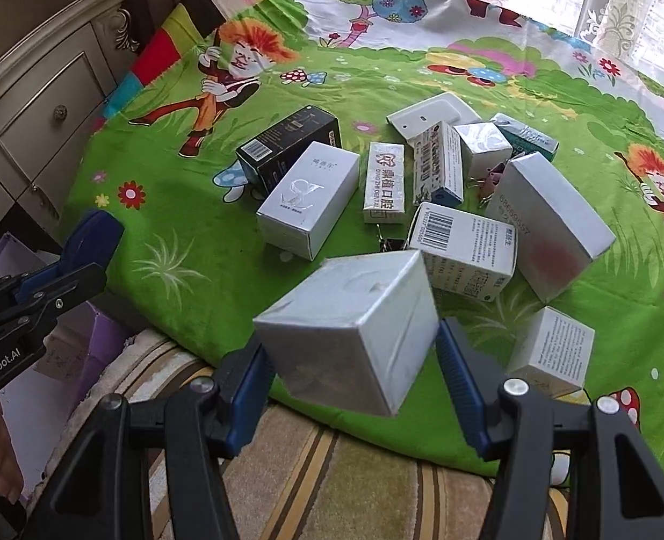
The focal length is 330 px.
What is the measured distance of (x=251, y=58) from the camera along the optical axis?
0.389m

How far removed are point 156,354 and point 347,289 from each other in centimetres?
17.6

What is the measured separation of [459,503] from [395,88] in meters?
0.399

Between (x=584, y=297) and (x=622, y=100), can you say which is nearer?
(x=584, y=297)

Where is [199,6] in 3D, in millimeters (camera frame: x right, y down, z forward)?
(-194, -349, 317)

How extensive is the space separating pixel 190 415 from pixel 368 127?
30.7 centimetres

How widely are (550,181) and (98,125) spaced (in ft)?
1.510

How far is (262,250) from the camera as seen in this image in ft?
0.808

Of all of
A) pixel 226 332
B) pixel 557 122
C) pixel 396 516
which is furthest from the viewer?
pixel 557 122

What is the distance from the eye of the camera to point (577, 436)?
56 millimetres

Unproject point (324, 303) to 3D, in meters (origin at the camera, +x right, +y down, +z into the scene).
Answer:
(-0.002, 0.009, 0.094)

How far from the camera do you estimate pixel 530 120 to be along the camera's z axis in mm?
306

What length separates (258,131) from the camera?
320mm

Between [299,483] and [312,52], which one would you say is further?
[312,52]

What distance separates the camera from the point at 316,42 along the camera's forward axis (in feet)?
1.398

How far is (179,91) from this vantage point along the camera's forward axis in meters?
0.343

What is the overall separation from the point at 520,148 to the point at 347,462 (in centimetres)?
29.0

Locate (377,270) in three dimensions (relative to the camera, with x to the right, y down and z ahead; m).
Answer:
(0.014, 0.000, 0.101)

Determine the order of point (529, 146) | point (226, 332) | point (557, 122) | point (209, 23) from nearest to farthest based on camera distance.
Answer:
point (226, 332), point (529, 146), point (557, 122), point (209, 23)

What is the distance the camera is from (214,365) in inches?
8.34

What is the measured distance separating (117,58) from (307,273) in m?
0.557

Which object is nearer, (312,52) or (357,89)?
(357,89)

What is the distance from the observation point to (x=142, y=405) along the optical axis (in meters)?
0.074
